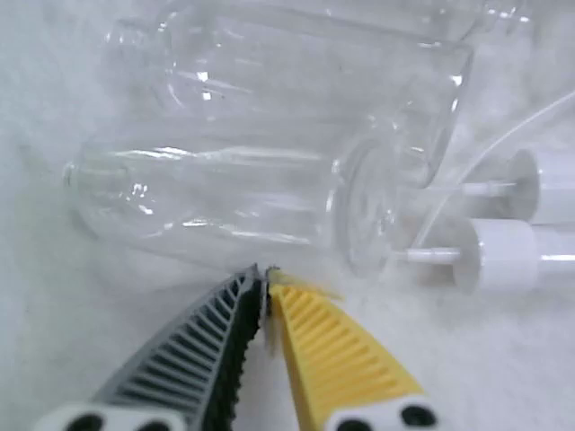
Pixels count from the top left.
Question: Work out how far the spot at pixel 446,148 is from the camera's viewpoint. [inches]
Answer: 5.9 inches.

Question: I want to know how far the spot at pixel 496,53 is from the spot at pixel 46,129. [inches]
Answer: 7.3 inches.

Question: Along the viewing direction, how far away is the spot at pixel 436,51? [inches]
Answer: 6.2 inches.

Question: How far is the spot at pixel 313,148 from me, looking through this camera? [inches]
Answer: 6.1 inches.

